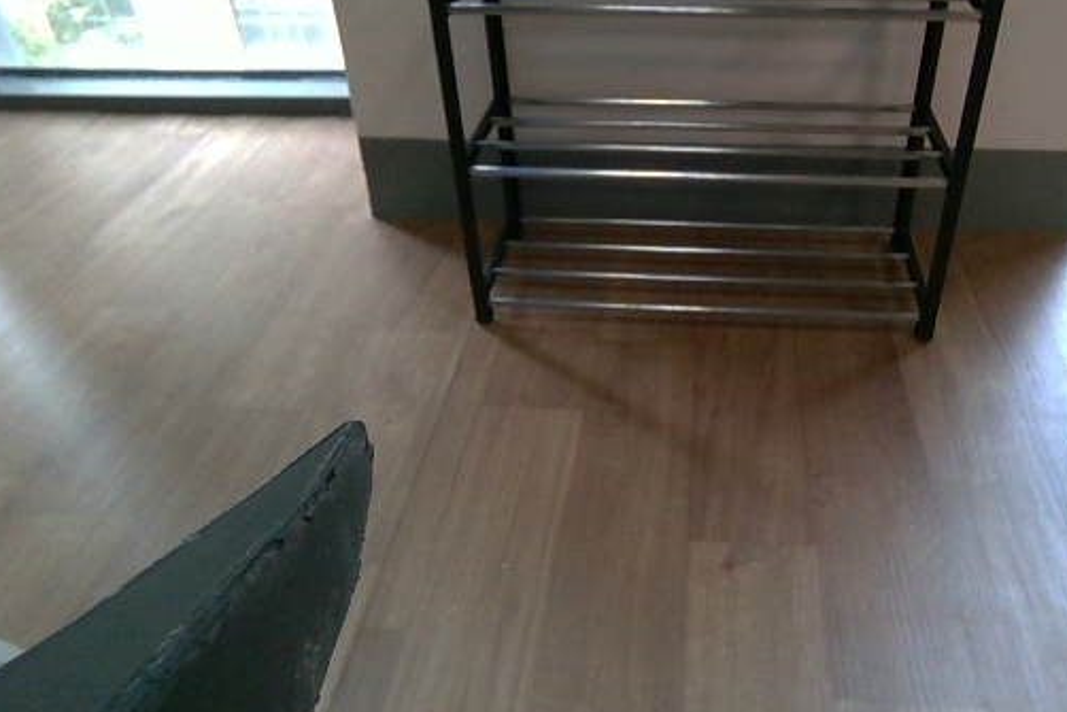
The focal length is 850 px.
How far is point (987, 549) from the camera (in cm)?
69.7
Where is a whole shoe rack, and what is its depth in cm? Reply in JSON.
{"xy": [851, 273], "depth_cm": 105.0}
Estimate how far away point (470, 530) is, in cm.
72.2
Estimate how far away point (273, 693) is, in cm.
7.8
